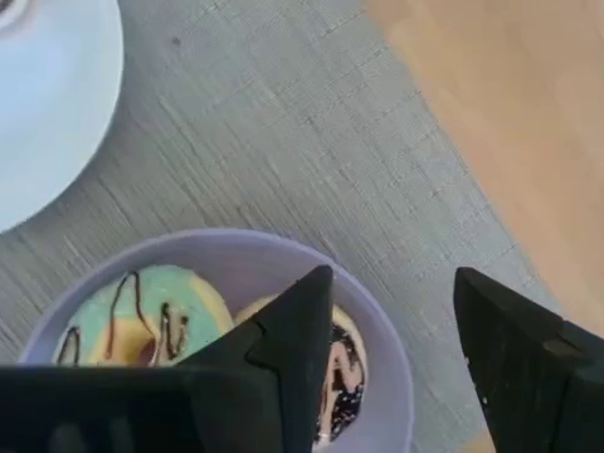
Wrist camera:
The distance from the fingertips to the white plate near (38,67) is 21.7 cm.
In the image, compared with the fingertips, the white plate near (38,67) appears higher.
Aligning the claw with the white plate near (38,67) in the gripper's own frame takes 17.1 cm left and 6.0 cm up.
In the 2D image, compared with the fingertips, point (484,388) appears lower.
